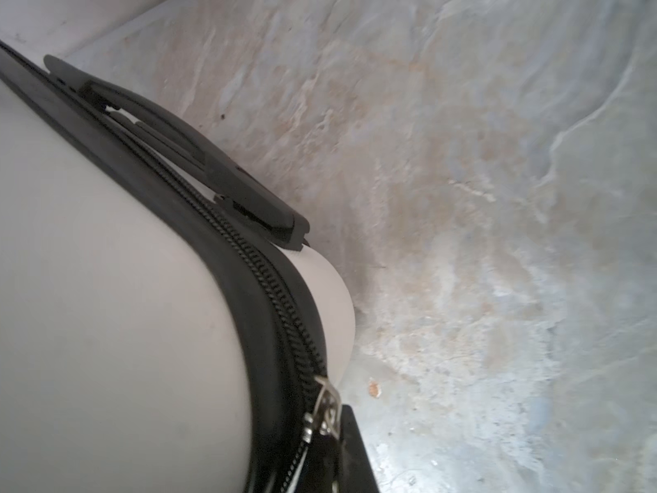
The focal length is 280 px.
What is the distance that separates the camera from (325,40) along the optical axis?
0.205 m

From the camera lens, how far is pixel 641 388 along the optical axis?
12.7cm

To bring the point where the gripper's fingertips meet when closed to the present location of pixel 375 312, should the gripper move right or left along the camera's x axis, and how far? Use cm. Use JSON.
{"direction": "right", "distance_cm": 3.1}

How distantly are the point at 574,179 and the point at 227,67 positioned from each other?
252 mm

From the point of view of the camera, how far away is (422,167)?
6.81 inches

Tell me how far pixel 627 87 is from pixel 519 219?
0.073 meters

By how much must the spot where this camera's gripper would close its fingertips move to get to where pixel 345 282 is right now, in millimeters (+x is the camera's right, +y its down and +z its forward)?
(12, -33, 94)

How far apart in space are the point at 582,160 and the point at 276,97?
0.195 meters

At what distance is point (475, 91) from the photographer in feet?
0.542

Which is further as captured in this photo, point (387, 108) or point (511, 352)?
point (387, 108)

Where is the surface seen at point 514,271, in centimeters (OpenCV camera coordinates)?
(10.2, 1.3, 15.0)

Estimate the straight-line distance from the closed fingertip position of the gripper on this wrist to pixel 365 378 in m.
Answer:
0.092

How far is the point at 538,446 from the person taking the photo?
140mm

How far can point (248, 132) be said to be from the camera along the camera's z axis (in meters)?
0.225

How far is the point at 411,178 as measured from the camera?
0.175m

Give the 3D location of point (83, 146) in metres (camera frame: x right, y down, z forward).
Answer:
(-0.068, -0.026, 0.079)

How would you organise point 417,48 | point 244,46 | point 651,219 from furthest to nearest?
point 244,46 → point 417,48 → point 651,219

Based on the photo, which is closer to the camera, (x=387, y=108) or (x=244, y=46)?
(x=387, y=108)

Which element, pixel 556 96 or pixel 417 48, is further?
pixel 417 48

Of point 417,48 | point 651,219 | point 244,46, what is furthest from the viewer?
point 244,46

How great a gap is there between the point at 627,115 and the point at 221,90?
0.859 feet

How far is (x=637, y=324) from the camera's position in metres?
0.130

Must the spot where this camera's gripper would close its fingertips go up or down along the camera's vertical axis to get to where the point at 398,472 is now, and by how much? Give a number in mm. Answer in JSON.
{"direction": "down", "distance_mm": 75}

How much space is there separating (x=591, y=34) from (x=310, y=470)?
8.66 inches

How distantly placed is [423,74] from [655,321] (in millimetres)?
170

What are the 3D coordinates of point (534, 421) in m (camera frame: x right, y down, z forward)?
(0.110, 0.088, 0.141)

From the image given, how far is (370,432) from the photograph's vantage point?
171 millimetres
